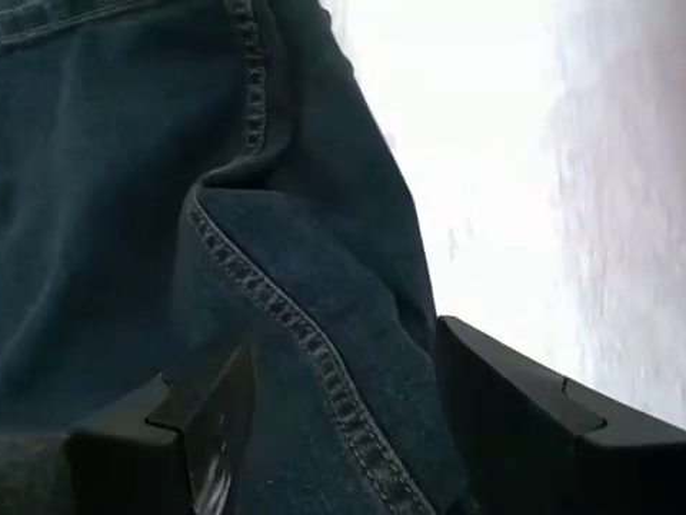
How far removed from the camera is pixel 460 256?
282 millimetres

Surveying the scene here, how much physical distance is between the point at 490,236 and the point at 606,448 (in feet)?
0.782

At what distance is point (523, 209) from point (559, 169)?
3.8 centimetres

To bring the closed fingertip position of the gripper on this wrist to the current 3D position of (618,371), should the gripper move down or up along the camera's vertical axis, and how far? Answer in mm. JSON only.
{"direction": "down", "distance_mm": 42}

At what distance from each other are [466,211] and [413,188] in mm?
35

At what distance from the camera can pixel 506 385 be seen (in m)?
0.077

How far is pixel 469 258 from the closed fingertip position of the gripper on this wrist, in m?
0.188

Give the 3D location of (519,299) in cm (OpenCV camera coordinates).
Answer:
(10.0, 2.4, 27.2)

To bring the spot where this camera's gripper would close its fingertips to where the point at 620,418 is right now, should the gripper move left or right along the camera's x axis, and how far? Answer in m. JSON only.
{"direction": "right", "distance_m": 0.037}

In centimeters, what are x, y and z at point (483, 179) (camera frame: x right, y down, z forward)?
(8.8, -4.9, 30.0)

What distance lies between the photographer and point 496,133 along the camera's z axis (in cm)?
31.2

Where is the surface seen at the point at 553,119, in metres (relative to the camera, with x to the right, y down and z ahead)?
(0.137, -0.091, 0.316)

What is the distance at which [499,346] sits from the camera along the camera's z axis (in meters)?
0.091

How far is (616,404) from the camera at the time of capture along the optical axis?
69 mm

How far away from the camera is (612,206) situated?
0.293m

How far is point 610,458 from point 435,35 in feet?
1.127

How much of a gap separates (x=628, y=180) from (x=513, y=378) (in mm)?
274

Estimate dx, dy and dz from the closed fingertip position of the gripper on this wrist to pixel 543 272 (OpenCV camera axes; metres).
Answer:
(0.115, -0.010, 0.168)

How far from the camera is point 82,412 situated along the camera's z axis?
20.0cm

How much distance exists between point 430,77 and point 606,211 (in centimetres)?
14.2

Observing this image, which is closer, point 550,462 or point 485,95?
point 550,462

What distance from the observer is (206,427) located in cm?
6.7

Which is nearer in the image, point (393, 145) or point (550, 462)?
point (550, 462)

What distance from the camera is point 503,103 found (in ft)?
1.053
